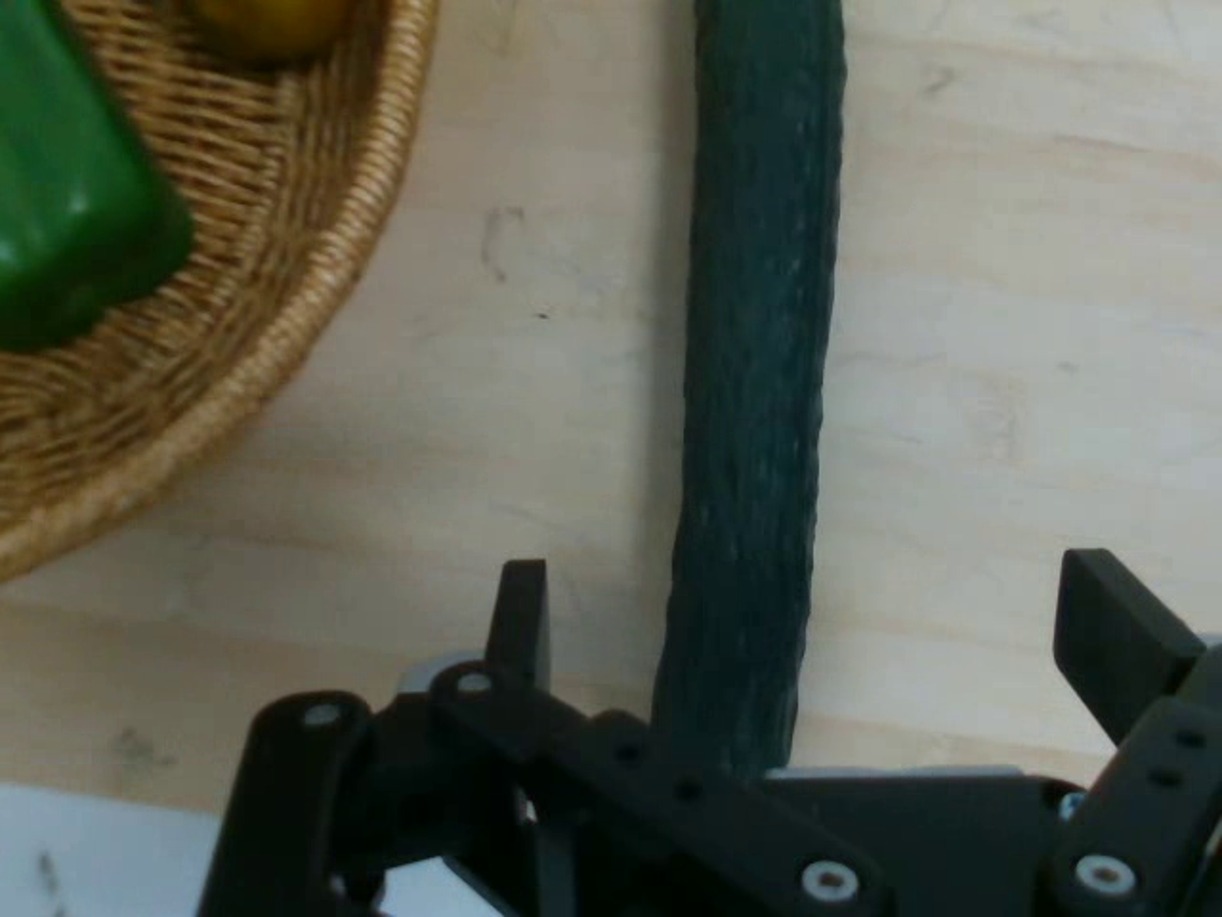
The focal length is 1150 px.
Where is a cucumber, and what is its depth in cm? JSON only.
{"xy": [770, 56], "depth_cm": 29.3}
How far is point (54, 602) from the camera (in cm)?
29.7
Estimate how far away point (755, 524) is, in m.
0.273
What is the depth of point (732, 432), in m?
0.277
